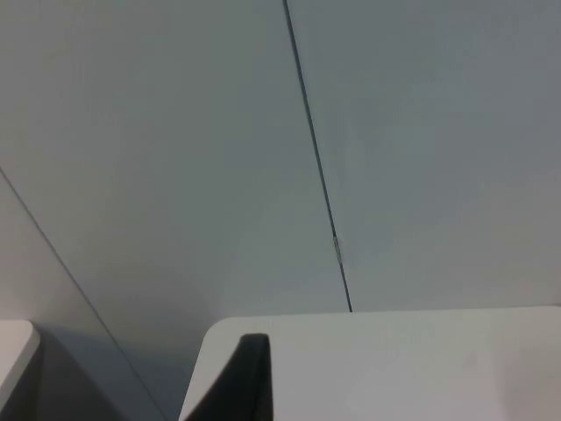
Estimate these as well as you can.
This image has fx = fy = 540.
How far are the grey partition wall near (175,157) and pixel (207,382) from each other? About 308 mm apart.
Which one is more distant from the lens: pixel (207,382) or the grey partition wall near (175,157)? Pixel (207,382) sits farther back.
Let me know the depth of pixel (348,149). Close to 572 mm.
